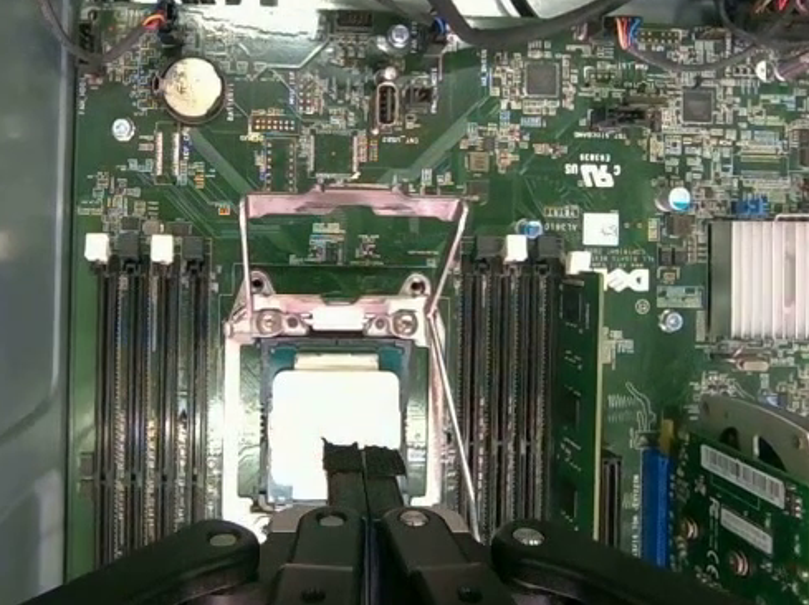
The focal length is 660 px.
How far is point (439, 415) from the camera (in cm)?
23.0
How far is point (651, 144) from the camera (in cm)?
23.7
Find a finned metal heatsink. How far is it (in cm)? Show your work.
Position in the image: (780, 271)
Edge pixels: (780, 220), (780, 338)
Span in the image = 338 - 220 = 118 px
Physical span ~ 4.2 cm
Depth = focal length * physical span / span in the image = 660 * 4.2 / 118 = 23.5 cm
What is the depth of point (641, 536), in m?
0.235
